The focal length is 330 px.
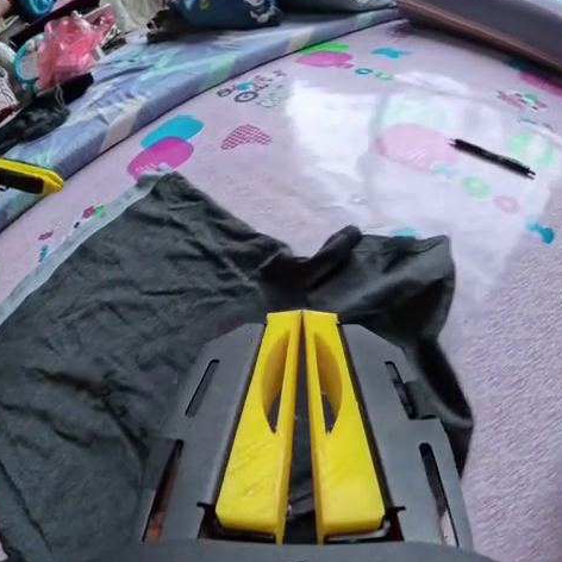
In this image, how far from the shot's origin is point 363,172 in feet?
1.757

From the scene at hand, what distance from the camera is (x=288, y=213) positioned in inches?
19.84

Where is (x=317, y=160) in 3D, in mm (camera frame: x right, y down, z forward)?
(62, -214, 573)

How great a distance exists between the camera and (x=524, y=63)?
2.548 feet

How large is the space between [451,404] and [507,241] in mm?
264

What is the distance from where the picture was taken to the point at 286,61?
88.2cm

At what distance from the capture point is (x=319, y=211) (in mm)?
497

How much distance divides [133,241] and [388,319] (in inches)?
16.42

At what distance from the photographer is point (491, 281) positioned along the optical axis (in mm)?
384

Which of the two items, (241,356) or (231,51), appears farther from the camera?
(231,51)

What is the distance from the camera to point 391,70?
2.509ft

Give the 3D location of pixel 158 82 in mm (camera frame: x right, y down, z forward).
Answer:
(-345, -565, 834)

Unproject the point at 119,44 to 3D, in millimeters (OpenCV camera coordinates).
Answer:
(-819, -1216, 1374)

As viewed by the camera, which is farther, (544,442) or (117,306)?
(117,306)

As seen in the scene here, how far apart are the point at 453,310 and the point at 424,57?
0.841 meters

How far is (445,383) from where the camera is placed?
12.52 inches

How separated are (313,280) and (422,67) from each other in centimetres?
76.8

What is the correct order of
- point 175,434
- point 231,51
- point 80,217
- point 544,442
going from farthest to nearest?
point 231,51
point 80,217
point 544,442
point 175,434

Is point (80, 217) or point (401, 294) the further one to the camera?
point (80, 217)

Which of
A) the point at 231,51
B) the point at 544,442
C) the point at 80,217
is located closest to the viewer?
the point at 544,442

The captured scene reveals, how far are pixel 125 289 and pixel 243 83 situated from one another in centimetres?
65.9

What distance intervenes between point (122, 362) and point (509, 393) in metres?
0.471

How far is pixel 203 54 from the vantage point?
909mm
